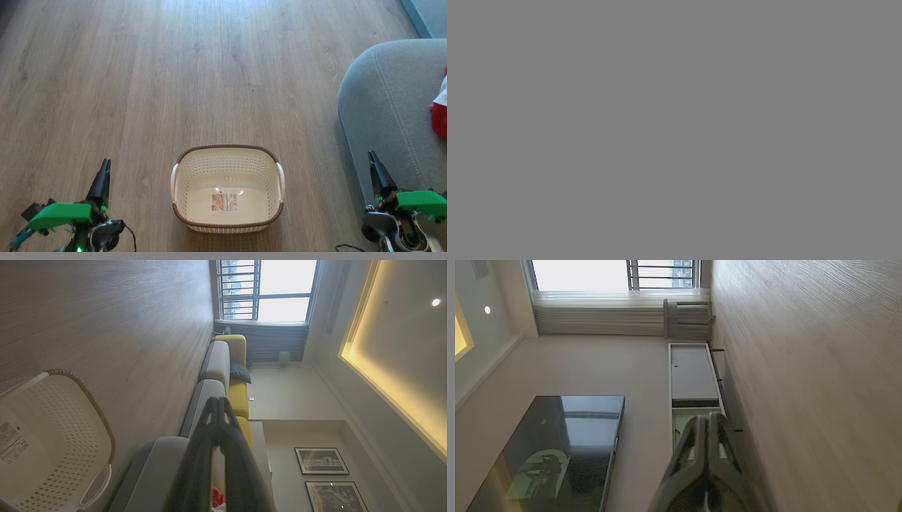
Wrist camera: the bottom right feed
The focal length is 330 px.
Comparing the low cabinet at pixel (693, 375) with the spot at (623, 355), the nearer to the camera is the low cabinet at pixel (693, 375).
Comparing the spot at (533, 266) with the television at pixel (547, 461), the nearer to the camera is the television at pixel (547, 461).
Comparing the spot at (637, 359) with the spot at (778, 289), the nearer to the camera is the spot at (778, 289).
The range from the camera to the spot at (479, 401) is 2.76 m.
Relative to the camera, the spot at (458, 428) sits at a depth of 2.49 m.
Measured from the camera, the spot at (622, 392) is 2.76 m away.
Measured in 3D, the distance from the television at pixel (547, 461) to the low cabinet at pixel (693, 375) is 1.07 m.
